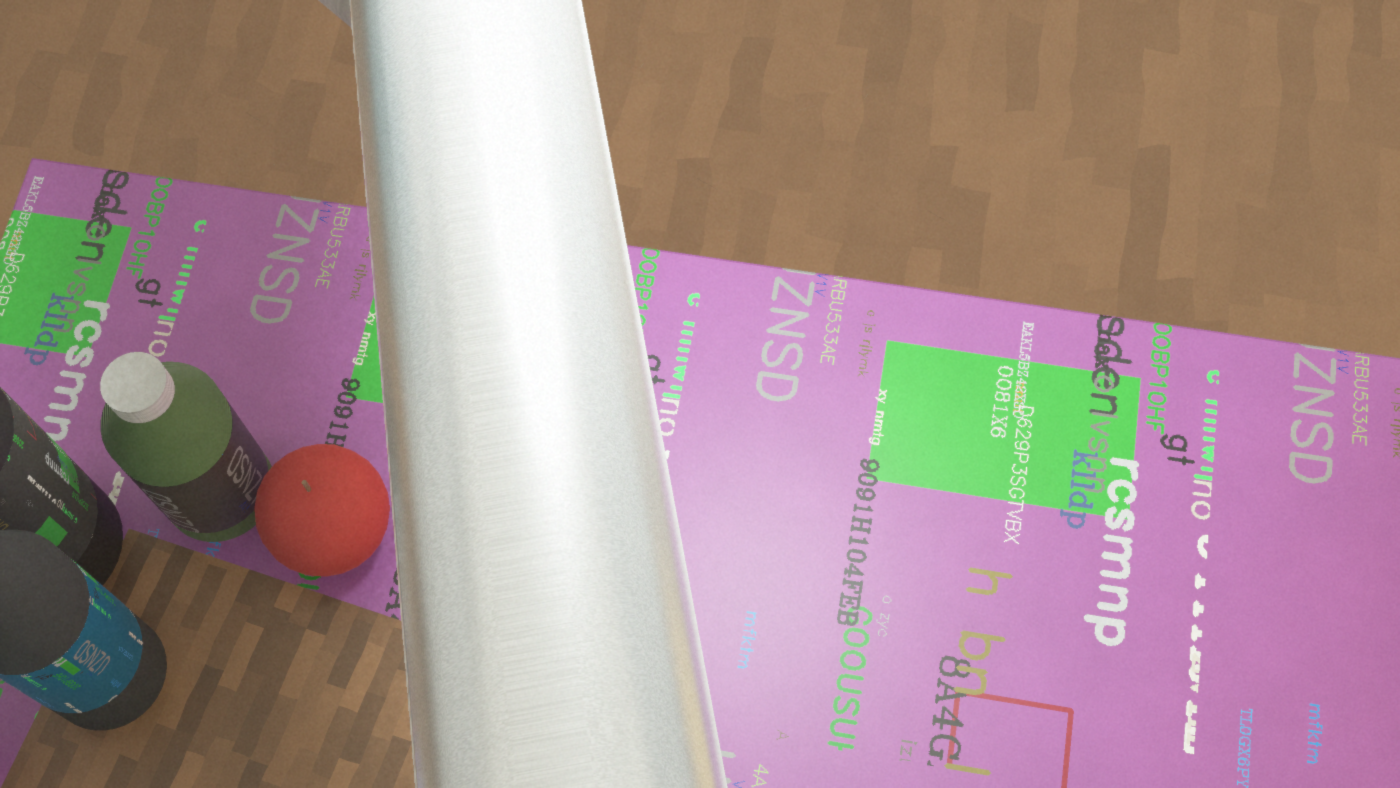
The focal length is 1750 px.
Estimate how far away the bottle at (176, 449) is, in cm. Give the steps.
Physical size ~ 5.7 cm
Endpoints: (138, 485), (227, 402)
Size in the image = sqrt((227 - 138)**2 + (485 - 402)**2) = 122 px
Depth = focal length * physical size / size in the image = 1750 * 5.7 / 122 = 81.8 cm
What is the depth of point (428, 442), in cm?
42.6
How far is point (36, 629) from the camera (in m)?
0.75
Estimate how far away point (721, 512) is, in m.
0.92
